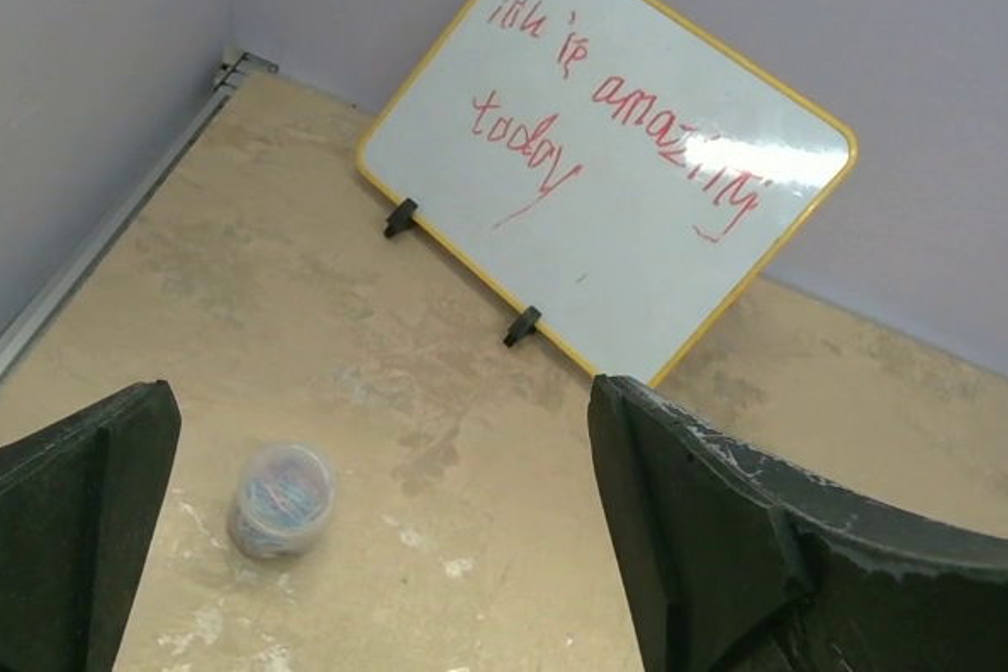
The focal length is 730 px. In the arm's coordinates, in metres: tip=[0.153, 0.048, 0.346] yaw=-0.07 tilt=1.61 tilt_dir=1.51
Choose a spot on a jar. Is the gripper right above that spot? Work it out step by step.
Jar: at (279, 499)
Spot straight below the gripper: below the image
Gap right in the image ≈ 0.013 m
Gap up in the image ≈ 0.127 m
Image right, in the arm's axes = (cos(yaw), sin(yaw)) = (cos(-0.07), sin(-0.07)) = (0.998, -0.070)
Image up, in the arm's axes = (-sin(yaw), cos(yaw)) = (0.070, 0.998)
Move = gap right × image right + gap up × image up = 0.013 × (0.998, -0.070) + 0.127 × (0.070, 0.998) = (0.022, 0.126) m
Goal = tip + move = (0.153, 0.048) + (0.022, 0.126) = (0.175, 0.174) m
Distance to move = √(0.022² + 0.126²) = 0.128 m
Lined up (within 0.02 m)? 0.128 ≥ 0.02, so no
